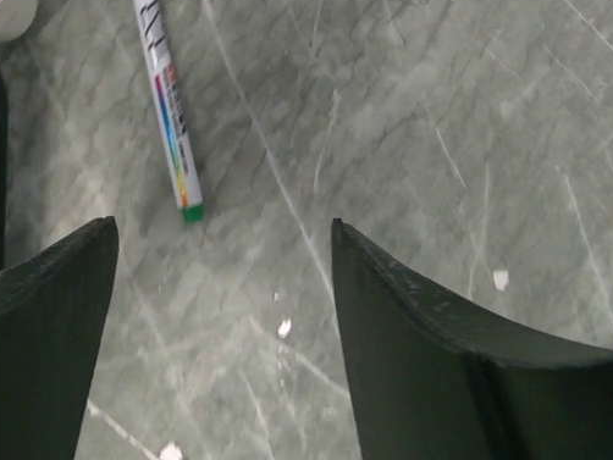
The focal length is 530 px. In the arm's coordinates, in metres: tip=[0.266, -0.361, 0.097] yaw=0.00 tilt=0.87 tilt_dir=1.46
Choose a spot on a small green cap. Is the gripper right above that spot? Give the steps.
Small green cap: at (193, 212)
Spot straight below the gripper: (206, 205)
Error right in the picture ≈ -0.006 m
Error up in the picture ≈ -0.002 m
Picture right, in the arm's axes = (cos(yaw), sin(yaw)) = (cos(0.00), sin(0.00)) = (1.000, 0.000)
Picture up, in the arm's axes = (-sin(yaw), cos(yaw)) = (0.000, 1.000)
Move = error right * picture right + error up * picture up = -0.006 * (1.000, 0.000) + (-0.002) * (0.000, 1.000) = (-0.006, -0.002) m
New position = tip + move = (0.266, -0.361) + (-0.006, -0.002) = (0.260, -0.363) m
Length of the move = sqrt((-0.006)^2 + (-0.002)^2) = 0.006 m
Lined up (within 0.02 m)? 0.006 < 0.02, so yes
